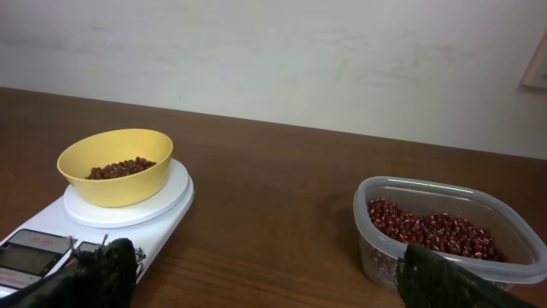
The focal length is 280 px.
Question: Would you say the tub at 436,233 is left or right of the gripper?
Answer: right

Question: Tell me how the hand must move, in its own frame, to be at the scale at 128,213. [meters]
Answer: 0.156 m left / 0.113 m down / 0.174 m forward

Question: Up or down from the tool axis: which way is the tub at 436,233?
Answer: down

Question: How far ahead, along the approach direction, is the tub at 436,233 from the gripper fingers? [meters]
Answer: 0.165 m

